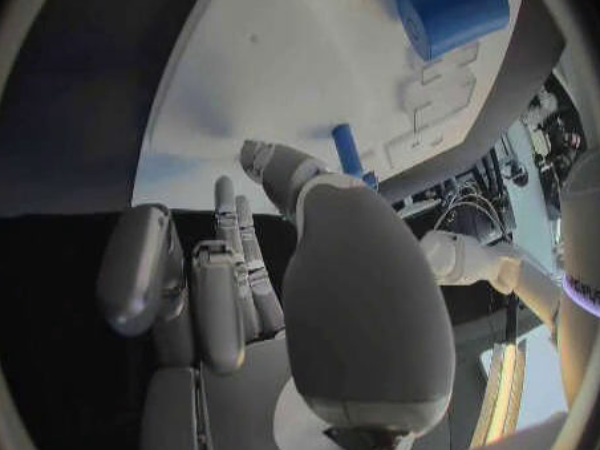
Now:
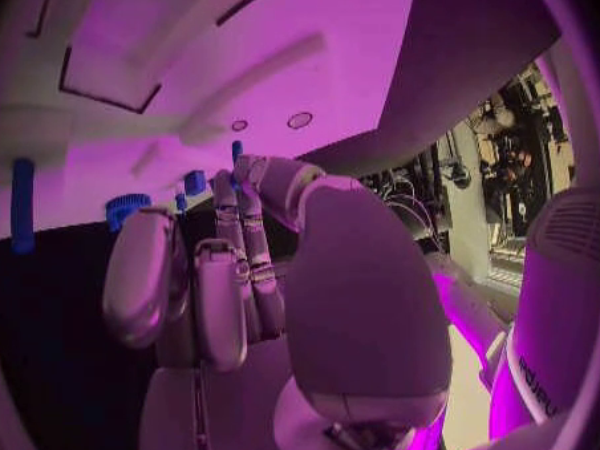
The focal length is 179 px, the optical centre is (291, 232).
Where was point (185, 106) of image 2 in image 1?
[403, 131]
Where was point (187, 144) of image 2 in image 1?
[387, 152]
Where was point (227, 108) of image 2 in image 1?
[418, 135]
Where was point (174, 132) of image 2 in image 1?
[388, 143]
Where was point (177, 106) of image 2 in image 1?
[401, 131]
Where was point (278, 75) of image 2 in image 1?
[442, 122]
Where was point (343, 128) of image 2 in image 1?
[446, 145]
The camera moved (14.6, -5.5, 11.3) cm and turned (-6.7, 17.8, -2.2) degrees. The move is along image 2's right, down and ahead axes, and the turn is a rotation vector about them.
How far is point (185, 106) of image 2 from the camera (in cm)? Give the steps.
Match in image 1: (403, 131)
Lens distortion: too large to triangulate
Depth by eye ≈ 8.8 cm
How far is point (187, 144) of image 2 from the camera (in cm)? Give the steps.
Match in image 1: (387, 152)
Lens distortion: too large to triangulate
Depth by eye ≈ 12.0 cm
